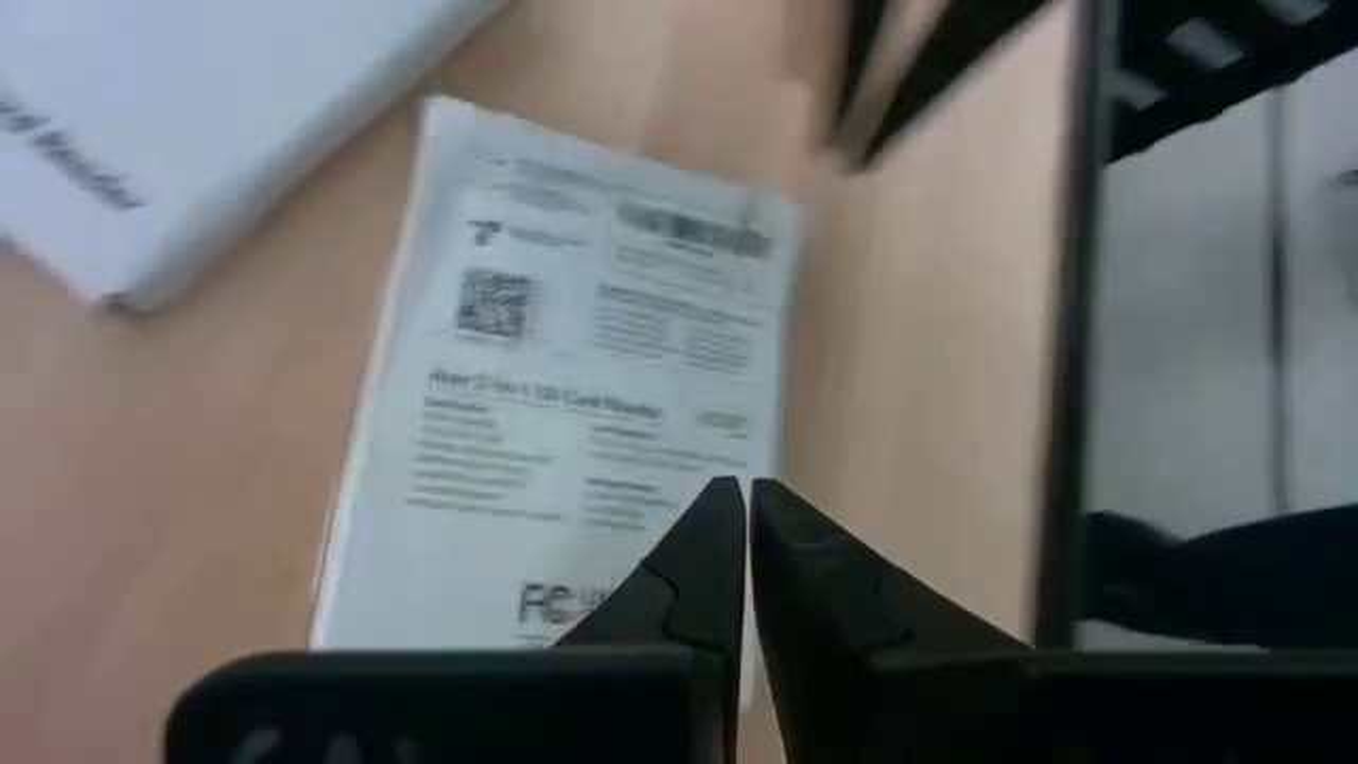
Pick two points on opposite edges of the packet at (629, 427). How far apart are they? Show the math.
True size ≈ 9.5 cm
Edge pixels: (369, 370), (775, 460)
Size in the image = √((775 - 369)² + (460 - 370)²) = 416 px
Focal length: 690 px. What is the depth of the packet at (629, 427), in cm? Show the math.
Distance from the camera = focal length · true size / size in the image = 690 · 9.5 / 416 = 15.8 cm
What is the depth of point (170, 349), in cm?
12.7
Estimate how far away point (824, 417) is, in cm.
17.9
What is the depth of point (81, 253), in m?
0.11
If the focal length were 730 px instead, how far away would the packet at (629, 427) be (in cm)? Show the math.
Distance from the camera = focal length · true size / size in the image = 730 · 9.5 / 416 = 16.7 cm
